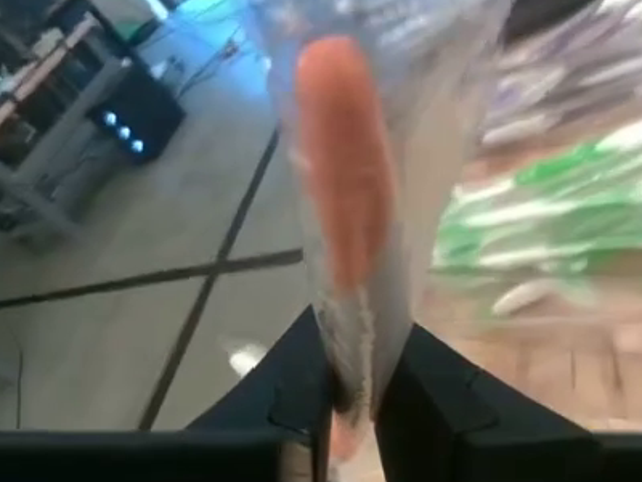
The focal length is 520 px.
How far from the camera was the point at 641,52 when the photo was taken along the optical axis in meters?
0.39

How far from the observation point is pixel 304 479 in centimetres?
3.7

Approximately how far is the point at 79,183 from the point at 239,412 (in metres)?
3.92

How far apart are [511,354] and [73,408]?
225.4 centimetres

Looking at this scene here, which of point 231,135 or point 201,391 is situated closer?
point 201,391

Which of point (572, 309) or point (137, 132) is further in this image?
point (137, 132)

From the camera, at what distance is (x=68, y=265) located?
3165 millimetres

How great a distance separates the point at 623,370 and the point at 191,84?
426.1cm

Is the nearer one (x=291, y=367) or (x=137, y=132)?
(x=291, y=367)

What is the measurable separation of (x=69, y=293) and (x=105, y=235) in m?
0.42

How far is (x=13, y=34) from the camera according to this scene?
354.1 cm

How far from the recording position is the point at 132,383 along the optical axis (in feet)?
6.68

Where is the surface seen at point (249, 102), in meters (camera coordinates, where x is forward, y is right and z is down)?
(3.227, -0.448, -0.868)

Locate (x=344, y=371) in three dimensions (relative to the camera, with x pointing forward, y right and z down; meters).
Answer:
(0.079, 0.003, 0.020)

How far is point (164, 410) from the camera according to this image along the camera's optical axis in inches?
71.96

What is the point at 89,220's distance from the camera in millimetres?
3443

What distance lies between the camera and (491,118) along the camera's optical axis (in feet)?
1.42
